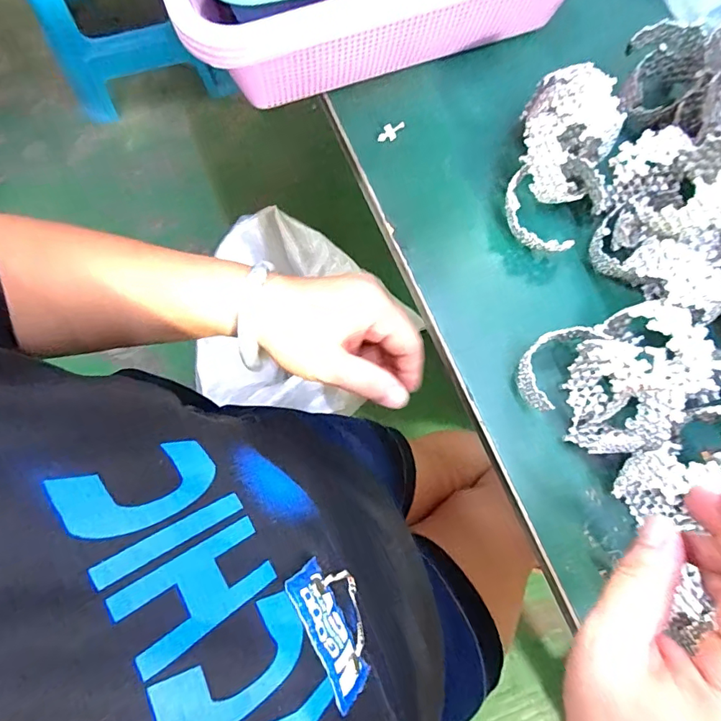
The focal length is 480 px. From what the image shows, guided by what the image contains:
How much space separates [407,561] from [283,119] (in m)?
1.053

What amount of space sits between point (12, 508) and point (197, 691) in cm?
8.0

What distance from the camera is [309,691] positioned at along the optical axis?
176 mm

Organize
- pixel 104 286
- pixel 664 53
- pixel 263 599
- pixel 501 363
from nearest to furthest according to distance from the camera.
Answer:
pixel 263 599, pixel 104 286, pixel 501 363, pixel 664 53

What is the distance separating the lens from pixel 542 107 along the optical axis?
30.4cm

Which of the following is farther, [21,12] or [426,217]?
[21,12]

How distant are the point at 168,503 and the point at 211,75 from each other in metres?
1.261

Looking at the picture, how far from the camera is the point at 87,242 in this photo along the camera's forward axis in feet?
0.943

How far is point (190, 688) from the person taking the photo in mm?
151

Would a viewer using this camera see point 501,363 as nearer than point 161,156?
Yes

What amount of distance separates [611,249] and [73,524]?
12.74 inches

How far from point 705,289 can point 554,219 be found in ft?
0.371

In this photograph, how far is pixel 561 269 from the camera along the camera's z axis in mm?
336

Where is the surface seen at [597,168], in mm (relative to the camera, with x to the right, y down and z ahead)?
(153, -124, 312)

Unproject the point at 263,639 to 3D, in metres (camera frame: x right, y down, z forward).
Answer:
(-0.035, 0.100, 0.173)

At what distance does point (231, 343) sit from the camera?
2.268ft

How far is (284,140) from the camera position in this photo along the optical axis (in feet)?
3.774

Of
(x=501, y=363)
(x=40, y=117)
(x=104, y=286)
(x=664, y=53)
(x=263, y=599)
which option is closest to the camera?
(x=263, y=599)

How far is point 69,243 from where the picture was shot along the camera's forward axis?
0.285 meters

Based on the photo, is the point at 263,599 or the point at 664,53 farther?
the point at 664,53

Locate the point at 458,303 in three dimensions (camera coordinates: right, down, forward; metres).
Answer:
(0.067, -0.039, 0.331)

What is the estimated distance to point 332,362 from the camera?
0.934 ft

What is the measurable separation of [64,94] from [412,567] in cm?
133.1
